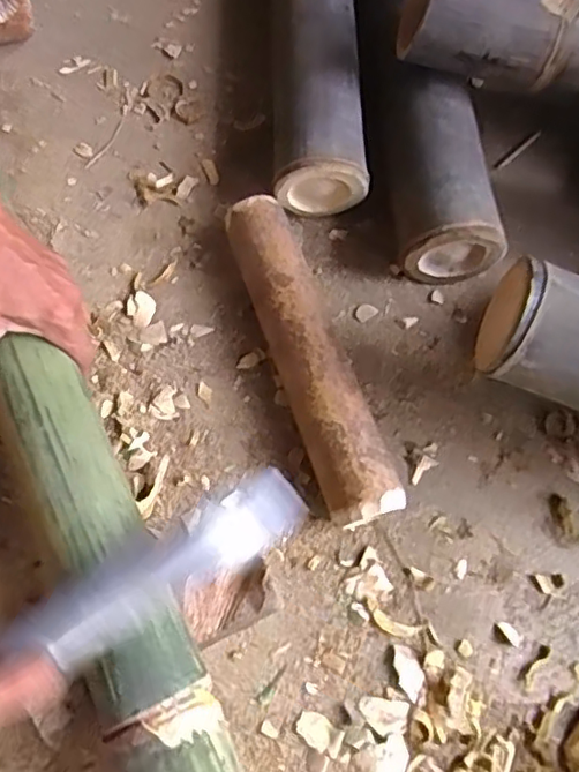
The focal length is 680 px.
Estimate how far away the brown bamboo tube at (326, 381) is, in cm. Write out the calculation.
Edges: (249, 197), (372, 521)
Physical span: about 26.4 cm
Span in the image = sqrt((372 - 249)^2 + (521 - 197)^2) = 347 px
Distance = focal length * physical span / span in the image = 680 * 26.4 / 347 = 51.7 cm
